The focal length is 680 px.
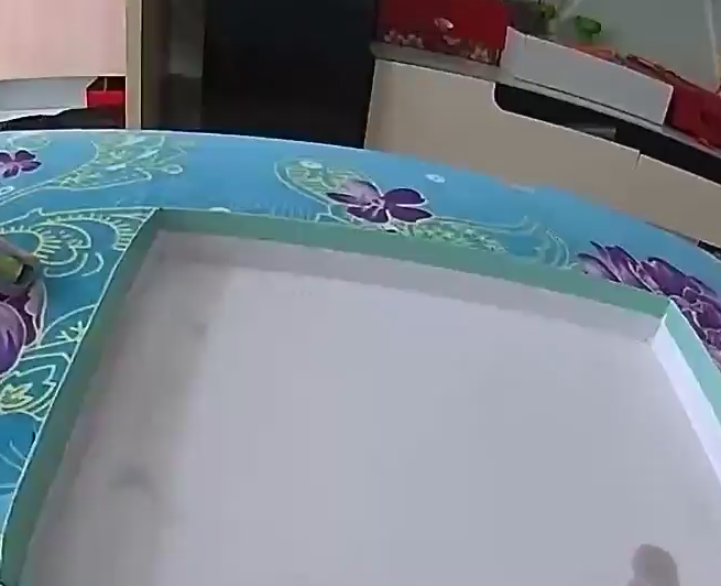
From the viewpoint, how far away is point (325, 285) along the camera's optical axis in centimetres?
34.9

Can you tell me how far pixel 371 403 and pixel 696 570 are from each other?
0.15 m

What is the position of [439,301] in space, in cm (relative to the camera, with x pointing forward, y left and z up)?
(35.8, -4.2, -0.3)

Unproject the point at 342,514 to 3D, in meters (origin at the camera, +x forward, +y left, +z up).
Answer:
(0.221, 0.005, -0.075)

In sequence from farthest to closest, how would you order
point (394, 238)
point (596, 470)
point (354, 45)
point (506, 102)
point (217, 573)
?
point (506, 102) → point (354, 45) → point (394, 238) → point (596, 470) → point (217, 573)

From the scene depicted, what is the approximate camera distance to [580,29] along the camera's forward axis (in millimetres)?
1692

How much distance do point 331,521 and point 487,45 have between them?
59.56 inches

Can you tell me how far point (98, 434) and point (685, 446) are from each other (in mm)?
272

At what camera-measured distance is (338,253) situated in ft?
1.15

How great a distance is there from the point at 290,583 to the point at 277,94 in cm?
125.5

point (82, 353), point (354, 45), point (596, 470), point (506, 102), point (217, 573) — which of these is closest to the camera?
point (217, 573)

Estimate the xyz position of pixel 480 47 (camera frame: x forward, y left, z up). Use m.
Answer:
(1.533, -0.310, 0.591)

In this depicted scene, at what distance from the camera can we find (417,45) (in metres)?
1.51

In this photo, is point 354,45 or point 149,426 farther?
point 354,45

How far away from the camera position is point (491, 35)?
1520 mm

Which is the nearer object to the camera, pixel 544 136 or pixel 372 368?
pixel 372 368

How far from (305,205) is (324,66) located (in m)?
0.98

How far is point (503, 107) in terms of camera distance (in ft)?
4.75

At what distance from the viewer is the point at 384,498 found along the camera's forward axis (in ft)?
0.76

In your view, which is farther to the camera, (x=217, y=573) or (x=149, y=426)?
(x=149, y=426)

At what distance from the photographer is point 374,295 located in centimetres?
35.0

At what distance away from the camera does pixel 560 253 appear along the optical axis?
17.58 inches

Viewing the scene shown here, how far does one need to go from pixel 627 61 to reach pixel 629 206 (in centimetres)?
39.1
